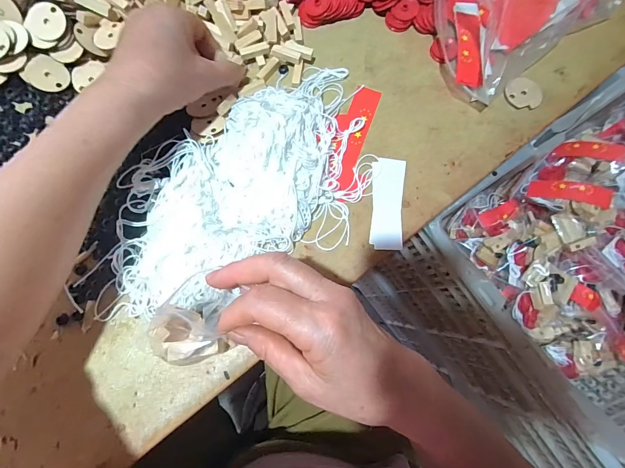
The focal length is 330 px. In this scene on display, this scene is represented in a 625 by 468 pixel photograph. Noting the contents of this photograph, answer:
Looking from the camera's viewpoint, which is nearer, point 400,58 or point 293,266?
point 293,266

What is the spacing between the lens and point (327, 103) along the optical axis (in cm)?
34.3

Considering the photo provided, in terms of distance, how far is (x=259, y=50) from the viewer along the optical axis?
1.126 ft

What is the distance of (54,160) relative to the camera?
20.7 centimetres

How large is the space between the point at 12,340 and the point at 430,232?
1.320ft

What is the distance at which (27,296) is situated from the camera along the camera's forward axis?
208 millimetres

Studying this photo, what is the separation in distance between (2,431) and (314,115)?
38.0cm

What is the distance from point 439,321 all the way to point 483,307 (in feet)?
0.720

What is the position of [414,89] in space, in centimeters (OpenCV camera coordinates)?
(11.0, -15.6, 35.4)

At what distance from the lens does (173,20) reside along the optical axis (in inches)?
10.12

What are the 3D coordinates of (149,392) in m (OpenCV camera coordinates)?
(-0.139, 0.134, 0.279)

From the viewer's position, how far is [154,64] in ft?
0.805

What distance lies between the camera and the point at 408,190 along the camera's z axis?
0.327 meters

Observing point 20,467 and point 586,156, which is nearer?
point 20,467

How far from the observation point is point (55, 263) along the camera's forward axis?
22.1cm

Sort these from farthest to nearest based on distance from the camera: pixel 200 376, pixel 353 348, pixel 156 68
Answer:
pixel 200 376 > pixel 156 68 > pixel 353 348

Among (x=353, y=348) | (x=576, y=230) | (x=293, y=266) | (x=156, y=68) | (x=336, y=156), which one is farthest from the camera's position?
(x=576, y=230)

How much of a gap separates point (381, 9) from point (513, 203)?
0.310m

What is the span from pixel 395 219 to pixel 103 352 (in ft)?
0.948

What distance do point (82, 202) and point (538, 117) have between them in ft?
1.405

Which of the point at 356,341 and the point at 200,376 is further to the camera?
the point at 200,376

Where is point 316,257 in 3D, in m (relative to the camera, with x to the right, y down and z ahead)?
(0.004, 0.023, 0.311)

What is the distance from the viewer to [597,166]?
42.1cm
